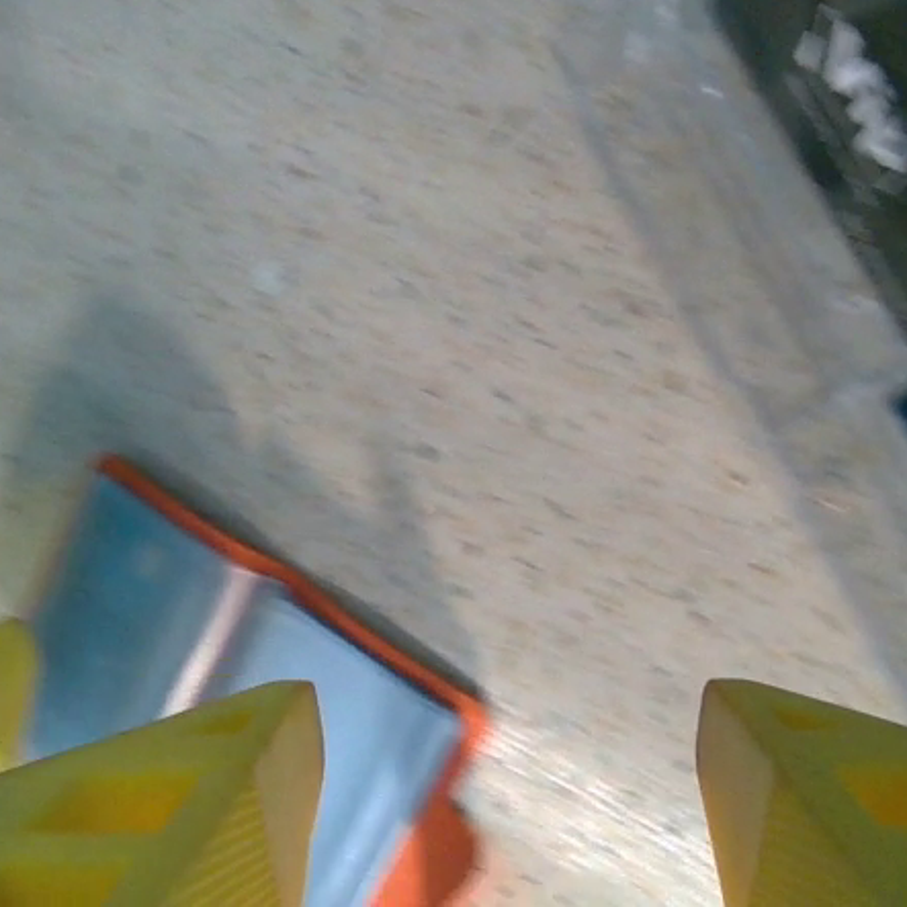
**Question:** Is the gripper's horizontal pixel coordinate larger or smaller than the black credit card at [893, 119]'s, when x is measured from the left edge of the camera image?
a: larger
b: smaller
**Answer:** b

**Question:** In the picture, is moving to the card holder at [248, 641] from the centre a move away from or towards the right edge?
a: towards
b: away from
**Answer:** b

